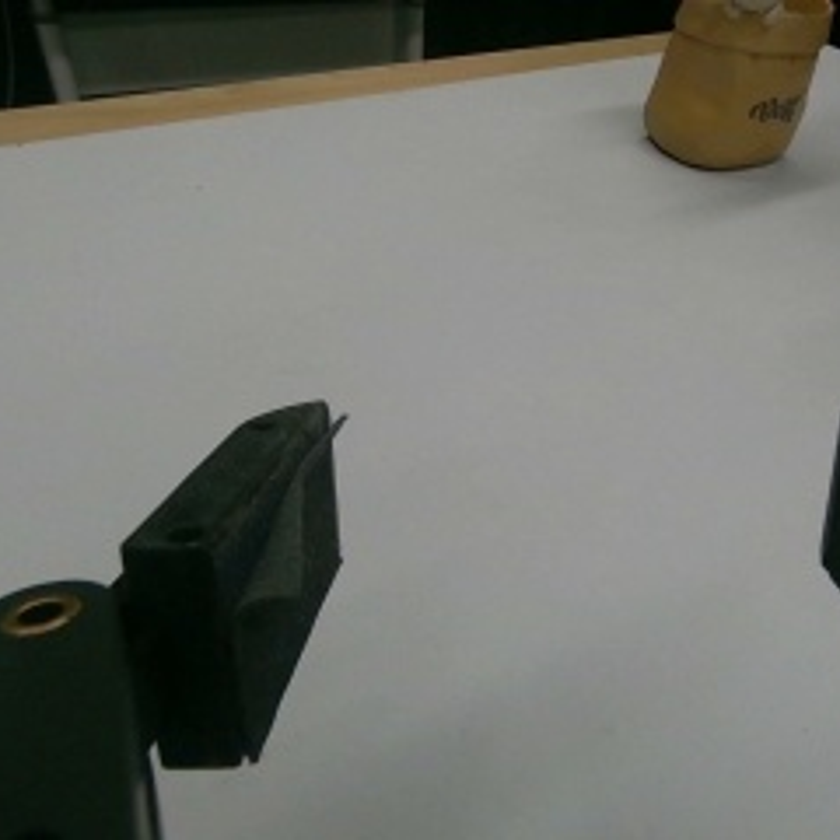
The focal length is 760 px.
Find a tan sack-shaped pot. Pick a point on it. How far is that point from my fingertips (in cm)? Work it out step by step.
Where the fingertips would meet: pixel (573, 471), depth ≈ 11.4 cm
Tan sack-shaped pot: pixel (726, 103), depth ≈ 38.1 cm
Ahead = object depth - fingertip depth = 38.1 - 11.4 = 26.7 cm
Right of the fingertips ≈ 10.0 cm
Down from the fingertips ≈ -16.7 cm
Straight-line distance = sqrt(ahead^2 + right^2 + down^2) = sqrt(26.7^2 + 10.0^2 + (-16.7)^2) = 33.0 cm
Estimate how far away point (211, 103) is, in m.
0.458
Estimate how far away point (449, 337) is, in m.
0.274
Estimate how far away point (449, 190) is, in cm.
36.0
